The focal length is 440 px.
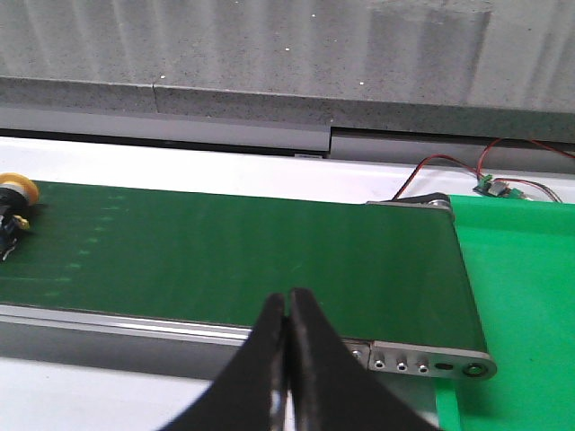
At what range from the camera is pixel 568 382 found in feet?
1.13

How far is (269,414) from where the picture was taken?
0.209 feet

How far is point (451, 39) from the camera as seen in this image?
2.347 ft

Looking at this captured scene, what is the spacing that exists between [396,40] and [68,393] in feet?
2.13

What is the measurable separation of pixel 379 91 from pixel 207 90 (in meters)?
0.21

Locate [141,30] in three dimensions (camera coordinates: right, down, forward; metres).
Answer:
(-0.237, -0.289, 0.739)

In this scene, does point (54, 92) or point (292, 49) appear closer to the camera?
point (54, 92)

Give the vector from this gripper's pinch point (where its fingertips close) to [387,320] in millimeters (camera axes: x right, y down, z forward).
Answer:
(70, 50, 198)

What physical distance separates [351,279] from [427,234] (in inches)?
3.47

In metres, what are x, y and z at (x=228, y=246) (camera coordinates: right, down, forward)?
(-0.048, 0.035, 0.375)

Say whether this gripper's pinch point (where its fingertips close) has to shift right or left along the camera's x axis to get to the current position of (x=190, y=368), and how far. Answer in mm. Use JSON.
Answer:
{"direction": "left", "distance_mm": 77}

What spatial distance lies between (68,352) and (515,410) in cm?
34.9

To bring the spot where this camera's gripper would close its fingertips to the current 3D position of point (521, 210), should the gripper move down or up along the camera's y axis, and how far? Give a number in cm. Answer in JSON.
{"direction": "up", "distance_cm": 2.6}

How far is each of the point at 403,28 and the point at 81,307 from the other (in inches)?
26.72

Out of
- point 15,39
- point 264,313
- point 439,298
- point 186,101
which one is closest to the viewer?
point 264,313

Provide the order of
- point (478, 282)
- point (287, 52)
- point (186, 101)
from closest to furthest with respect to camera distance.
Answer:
point (478, 282) → point (186, 101) → point (287, 52)

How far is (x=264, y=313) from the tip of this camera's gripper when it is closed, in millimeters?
21

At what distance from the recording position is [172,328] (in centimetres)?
31.6

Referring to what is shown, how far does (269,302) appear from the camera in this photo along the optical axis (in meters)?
0.10

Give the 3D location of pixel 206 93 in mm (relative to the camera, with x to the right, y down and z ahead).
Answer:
(-98, -139, 555)

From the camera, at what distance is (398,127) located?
0.55 m

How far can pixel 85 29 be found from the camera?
0.75 m

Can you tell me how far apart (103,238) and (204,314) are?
0.416 feet

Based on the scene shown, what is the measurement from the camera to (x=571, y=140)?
1.744ft

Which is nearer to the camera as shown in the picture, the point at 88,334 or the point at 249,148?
the point at 88,334

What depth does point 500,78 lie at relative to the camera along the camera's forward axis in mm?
591

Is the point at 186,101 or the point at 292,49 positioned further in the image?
the point at 292,49
